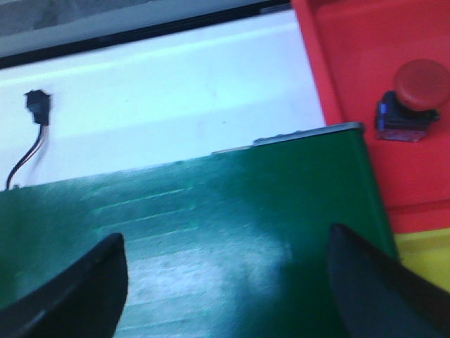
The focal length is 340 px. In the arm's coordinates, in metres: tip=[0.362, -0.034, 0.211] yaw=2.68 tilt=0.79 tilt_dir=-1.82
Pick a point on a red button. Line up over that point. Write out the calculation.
Red button: pixel (422, 80)
Where the gripper would land: (266, 280)
Offset right in the image ≈ 0.112 m
Offset up in the image ≈ 0.120 m
Image right, in the arm's axes = (cos(yaw), sin(yaw)) = (cos(2.68), sin(2.68)) = (-0.895, 0.445)
Image up, in the arm's axes = (-sin(yaw), cos(yaw)) = (-0.445, -0.895)
Move = offset right × image right + offset up × image up = 0.112 × (-0.895, 0.445) + 0.120 × (-0.445, -0.895) = (-0.154, -0.058) m
Target = tip + move = (0.362, -0.034) + (-0.154, -0.058) = (0.208, -0.092) m
Distance to move = √((-0.154)² + (-0.058)²) = 0.165 m
Already lined up (within 0.02 m)? 0.165 ≥ 0.02, so no
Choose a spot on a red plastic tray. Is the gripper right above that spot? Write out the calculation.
Red plastic tray: pixel (360, 40)
Where the gripper would land: (266, 280)
Offset right in the image ≈ 0.098 m
Offset up in the image ≈ 0.215 m
Image right, in the arm's axes = (cos(yaw), sin(yaw)) = (cos(2.68), sin(2.68)) = (-0.895, 0.445)
Image up, in the arm's axes = (-sin(yaw), cos(yaw)) = (-0.445, -0.895)
Move = offset right × image right + offset up × image up = 0.098 × (-0.895, 0.445) + 0.215 × (-0.445, -0.895) = (-0.183, -0.149) m
Target = tip + move = (0.362, -0.034) + (-0.183, -0.149) = (0.179, -0.183) m
Distance to move = √((-0.183)² + (-0.149)²) = 0.236 m
Lined up (within 0.02 m)? 0.236 ≥ 0.02, so no
